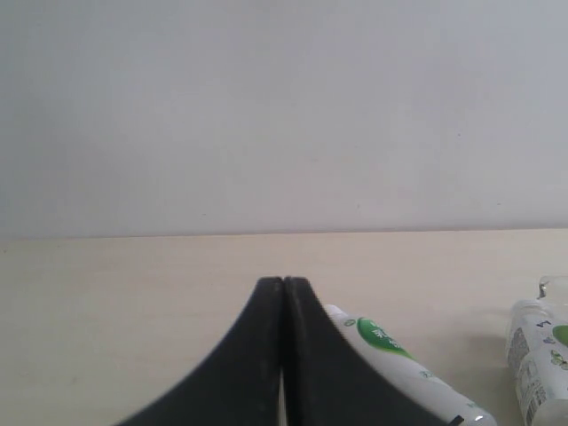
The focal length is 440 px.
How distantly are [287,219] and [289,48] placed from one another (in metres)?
0.27

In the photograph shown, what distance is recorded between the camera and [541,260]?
64.7 centimetres

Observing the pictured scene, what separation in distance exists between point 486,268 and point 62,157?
63.3cm

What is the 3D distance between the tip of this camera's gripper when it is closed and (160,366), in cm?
35.5

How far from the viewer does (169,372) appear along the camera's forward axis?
417 millimetres

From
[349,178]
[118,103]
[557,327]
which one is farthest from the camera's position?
[349,178]

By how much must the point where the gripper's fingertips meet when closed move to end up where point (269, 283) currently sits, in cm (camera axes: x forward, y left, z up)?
(-0.9, 0.5, 0.9)

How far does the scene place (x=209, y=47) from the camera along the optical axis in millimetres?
605

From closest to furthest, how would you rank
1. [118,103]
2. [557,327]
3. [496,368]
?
1. [557,327]
2. [496,368]
3. [118,103]

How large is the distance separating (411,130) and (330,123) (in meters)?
0.13

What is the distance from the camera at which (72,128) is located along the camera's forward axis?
0.63m

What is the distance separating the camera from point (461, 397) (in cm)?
31.4

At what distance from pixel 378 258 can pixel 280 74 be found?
0.997 ft

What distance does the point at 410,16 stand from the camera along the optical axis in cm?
61.5

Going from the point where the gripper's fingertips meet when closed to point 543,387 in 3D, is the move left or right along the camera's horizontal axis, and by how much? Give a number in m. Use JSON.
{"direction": "right", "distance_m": 0.198}

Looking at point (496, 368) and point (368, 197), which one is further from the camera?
point (368, 197)

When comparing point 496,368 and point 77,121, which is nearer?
point 496,368

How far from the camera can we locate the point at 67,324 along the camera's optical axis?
0.48 m

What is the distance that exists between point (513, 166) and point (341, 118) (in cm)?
30.6

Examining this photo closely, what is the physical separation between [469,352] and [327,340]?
43.2 centimetres

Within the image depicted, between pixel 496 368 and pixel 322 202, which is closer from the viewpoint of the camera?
pixel 496 368

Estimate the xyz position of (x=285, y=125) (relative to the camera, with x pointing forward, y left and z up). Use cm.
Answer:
(66.0, -0.5, 10.3)

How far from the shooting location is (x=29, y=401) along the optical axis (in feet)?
1.26

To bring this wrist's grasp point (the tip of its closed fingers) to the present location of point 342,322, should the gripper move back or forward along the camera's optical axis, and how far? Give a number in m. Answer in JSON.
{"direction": "forward", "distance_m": 0.277}

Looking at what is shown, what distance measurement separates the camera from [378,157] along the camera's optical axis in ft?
2.28

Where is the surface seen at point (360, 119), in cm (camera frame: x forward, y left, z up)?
(66.8, -12.0, 11.3)

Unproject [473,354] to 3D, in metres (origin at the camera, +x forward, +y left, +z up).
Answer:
(0.449, -0.194, -0.164)
